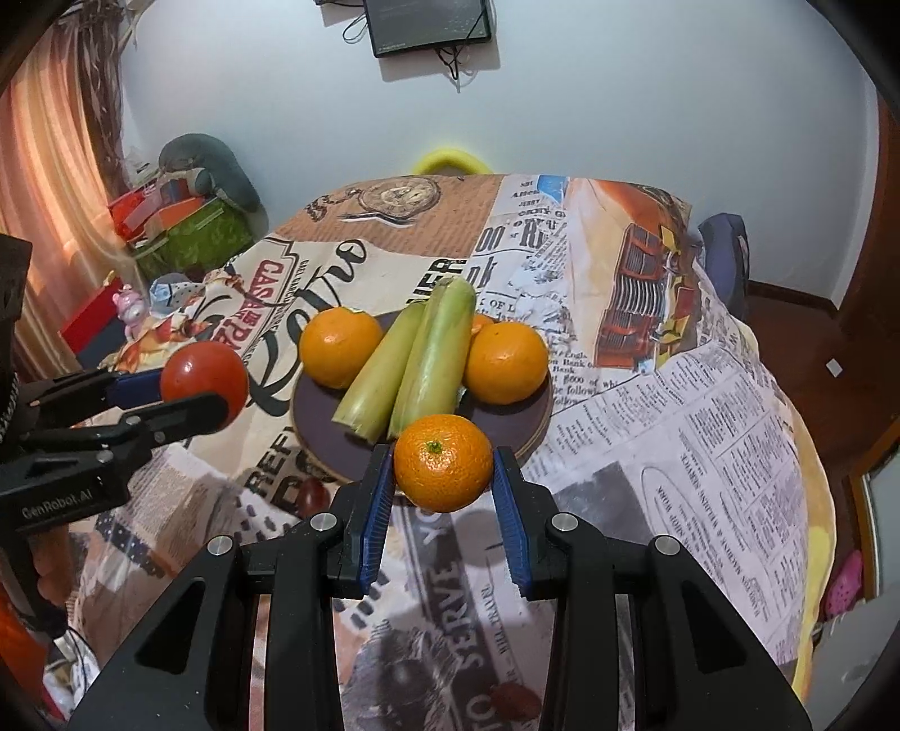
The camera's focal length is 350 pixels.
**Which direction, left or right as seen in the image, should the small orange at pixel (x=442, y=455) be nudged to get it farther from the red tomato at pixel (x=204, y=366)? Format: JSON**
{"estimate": "right"}

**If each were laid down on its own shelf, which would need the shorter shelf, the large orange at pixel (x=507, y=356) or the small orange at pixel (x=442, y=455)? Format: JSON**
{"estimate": "the small orange"}

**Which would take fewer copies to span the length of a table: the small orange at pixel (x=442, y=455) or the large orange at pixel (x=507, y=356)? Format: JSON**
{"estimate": "the large orange"}

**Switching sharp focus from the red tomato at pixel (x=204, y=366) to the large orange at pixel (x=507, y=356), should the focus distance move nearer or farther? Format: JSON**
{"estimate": "farther"}

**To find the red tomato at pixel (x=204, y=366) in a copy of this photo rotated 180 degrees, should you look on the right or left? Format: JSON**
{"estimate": "right"}

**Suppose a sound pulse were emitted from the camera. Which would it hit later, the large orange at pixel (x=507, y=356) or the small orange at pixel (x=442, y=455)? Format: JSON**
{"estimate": "the large orange"}

